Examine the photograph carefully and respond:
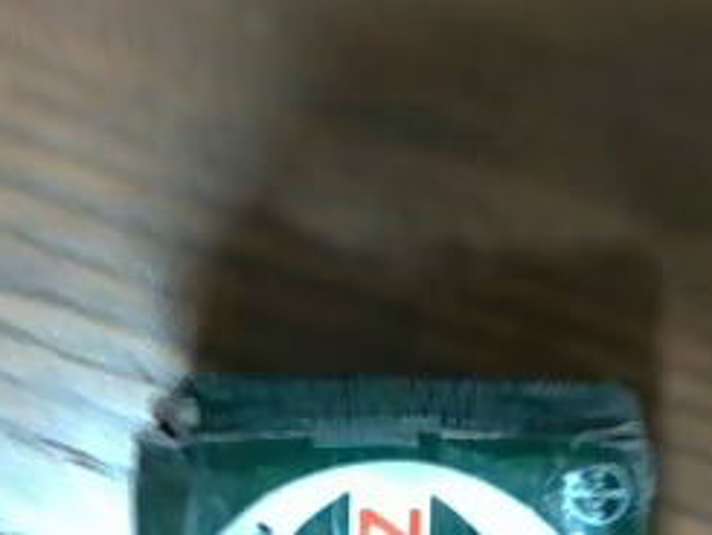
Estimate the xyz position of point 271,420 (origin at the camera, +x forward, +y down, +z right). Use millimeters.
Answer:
(116, 19, -10)

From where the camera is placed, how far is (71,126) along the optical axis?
13.5 centimetres

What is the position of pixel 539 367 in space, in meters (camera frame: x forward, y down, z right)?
(0.135, 0.014, 0.026)

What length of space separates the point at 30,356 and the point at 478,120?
73 mm

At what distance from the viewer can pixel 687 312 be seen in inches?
5.23

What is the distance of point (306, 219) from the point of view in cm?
13.4

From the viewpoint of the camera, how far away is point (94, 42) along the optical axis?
0.438 ft

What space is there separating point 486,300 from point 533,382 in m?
0.013

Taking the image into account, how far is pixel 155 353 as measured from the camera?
138mm

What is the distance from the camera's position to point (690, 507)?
0.447ft

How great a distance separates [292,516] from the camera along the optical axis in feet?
0.370

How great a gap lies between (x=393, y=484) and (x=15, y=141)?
2.87 inches

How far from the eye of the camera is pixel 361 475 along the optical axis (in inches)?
4.42

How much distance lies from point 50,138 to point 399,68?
51mm

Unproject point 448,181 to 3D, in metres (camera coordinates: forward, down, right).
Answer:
(0.133, -0.012, 0.013)

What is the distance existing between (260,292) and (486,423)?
3.9cm

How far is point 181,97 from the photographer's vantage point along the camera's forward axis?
0.439 feet
